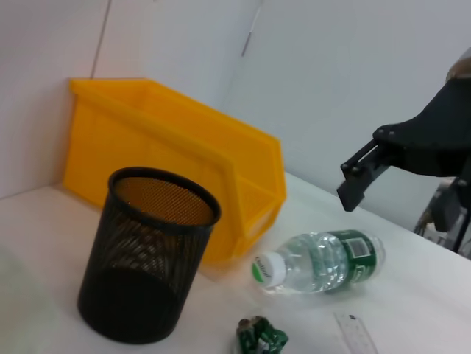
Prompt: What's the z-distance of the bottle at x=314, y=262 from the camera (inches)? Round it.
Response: Estimated at 18 inches.

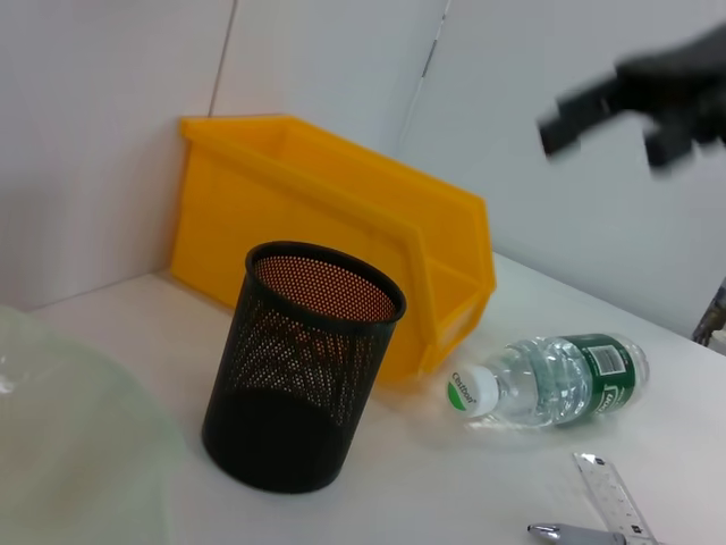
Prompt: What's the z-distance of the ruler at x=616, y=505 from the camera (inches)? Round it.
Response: Estimated at 17 inches.

